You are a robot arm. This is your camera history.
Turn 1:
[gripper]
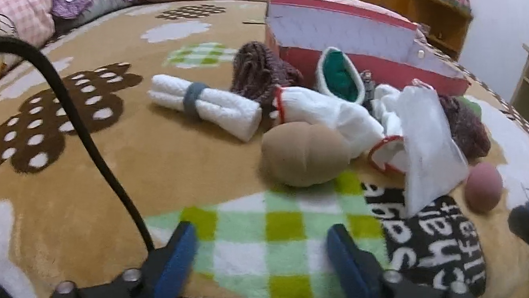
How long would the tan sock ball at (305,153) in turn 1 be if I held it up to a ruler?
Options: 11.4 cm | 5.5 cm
5.5 cm
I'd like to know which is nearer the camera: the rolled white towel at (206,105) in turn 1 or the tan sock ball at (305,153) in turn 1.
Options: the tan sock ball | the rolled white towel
the tan sock ball
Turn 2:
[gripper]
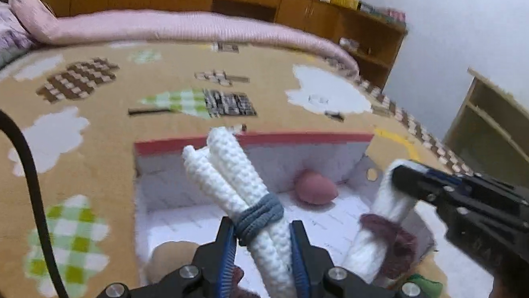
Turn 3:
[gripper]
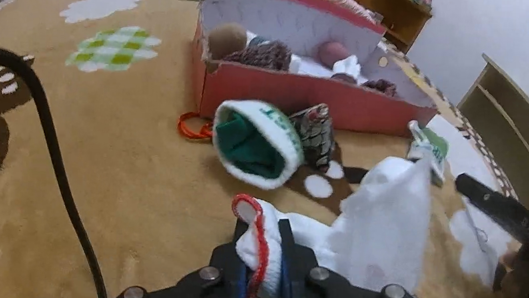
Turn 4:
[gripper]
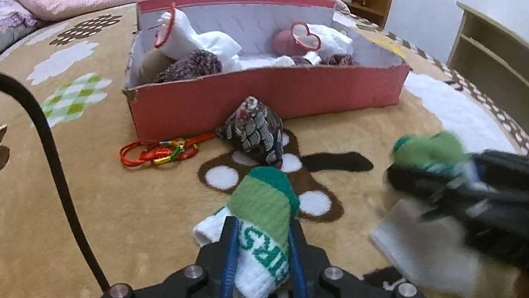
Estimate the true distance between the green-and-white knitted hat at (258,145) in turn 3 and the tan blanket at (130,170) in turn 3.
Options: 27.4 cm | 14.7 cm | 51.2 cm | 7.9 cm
7.9 cm
